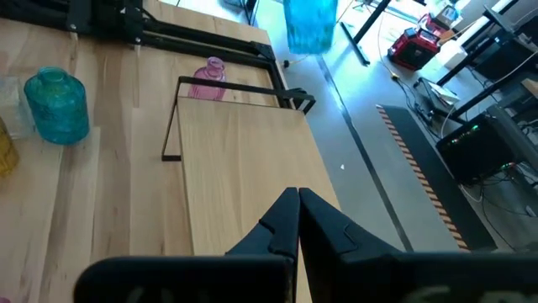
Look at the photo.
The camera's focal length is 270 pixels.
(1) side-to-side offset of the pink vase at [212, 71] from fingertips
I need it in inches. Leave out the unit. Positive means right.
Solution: -4.4
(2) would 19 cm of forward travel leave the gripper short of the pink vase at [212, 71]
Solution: Yes
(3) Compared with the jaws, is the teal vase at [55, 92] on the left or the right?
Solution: left
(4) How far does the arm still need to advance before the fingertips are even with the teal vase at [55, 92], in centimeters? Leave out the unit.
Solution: 24.6
